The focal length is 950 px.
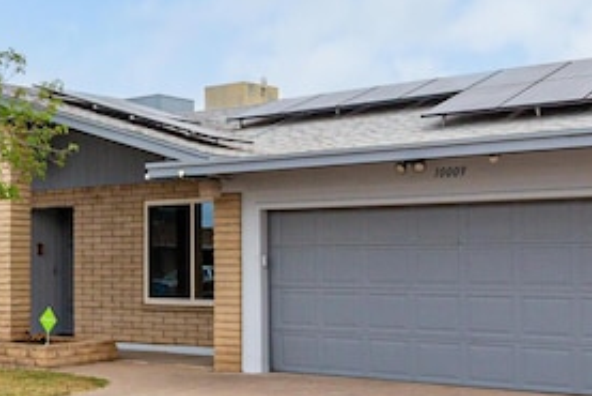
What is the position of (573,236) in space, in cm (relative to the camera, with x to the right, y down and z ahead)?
(301, 42, 1024)

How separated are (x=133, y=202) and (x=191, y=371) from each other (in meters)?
3.80

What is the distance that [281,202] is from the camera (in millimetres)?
12346

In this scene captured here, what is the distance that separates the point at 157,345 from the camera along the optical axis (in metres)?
15.4

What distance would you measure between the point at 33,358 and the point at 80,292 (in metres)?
2.87

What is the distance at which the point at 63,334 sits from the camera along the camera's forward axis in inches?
665

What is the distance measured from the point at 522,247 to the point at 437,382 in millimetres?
1913

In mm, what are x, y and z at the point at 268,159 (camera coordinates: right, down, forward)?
(-335, -463, 11503)

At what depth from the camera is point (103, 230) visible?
52.7 feet

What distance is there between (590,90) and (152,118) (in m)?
6.21

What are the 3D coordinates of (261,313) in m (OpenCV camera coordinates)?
(-0.45, 1.53, 12.54)

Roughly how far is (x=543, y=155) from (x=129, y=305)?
7979 millimetres

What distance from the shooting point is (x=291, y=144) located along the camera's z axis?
1269 centimetres

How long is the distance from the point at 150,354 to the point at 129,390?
3.90m

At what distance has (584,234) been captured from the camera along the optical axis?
401 inches

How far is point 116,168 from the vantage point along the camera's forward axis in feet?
51.5

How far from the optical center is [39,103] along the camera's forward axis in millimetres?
12807

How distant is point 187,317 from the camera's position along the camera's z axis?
15052 mm
